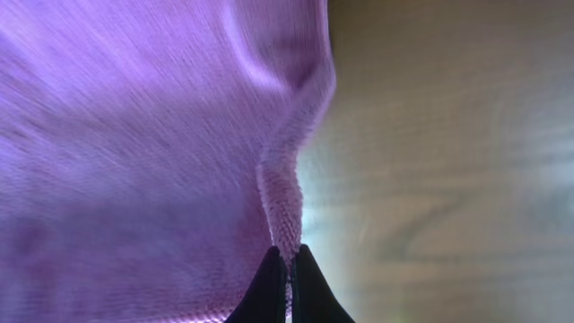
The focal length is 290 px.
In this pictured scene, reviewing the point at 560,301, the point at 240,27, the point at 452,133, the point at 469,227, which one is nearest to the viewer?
the point at 240,27

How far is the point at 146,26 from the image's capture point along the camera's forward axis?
12.5 cm

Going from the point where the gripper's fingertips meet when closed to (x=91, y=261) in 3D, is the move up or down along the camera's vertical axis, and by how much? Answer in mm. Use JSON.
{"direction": "down", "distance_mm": 24}

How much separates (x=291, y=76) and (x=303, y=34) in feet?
0.062

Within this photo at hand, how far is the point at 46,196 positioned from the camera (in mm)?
162

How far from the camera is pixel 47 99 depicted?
0.140 meters

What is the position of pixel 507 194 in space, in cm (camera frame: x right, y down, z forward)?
(13.0, 2.0, 16.9)

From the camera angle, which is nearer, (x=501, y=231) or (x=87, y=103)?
(x=87, y=103)

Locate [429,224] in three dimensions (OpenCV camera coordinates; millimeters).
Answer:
(89, 40, 178)

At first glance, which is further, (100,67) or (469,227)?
(469,227)

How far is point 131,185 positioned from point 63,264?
6.6 cm

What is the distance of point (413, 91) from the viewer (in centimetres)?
14.3

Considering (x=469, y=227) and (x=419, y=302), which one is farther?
(x=419, y=302)

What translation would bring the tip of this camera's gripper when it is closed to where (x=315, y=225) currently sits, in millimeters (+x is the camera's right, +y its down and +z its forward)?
(19, 5, 83)

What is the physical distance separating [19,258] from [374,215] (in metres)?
0.212

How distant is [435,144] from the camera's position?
15.5 centimetres

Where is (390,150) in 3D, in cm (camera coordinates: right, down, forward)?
(5.7, -0.5, 15.6)

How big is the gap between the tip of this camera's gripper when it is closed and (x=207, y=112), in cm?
8.5

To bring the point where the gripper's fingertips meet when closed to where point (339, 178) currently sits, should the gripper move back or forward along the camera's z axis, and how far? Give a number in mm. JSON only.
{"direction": "forward", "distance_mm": 69}

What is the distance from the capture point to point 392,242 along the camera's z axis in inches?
7.26

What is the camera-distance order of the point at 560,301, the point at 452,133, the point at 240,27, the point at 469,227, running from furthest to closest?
the point at 560,301
the point at 469,227
the point at 452,133
the point at 240,27

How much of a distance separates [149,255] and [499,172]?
0.671 ft

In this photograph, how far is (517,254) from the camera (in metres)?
0.189

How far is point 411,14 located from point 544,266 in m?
0.191

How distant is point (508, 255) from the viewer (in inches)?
7.45

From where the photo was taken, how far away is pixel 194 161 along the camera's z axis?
0.507 ft

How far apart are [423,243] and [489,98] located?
0.095 m
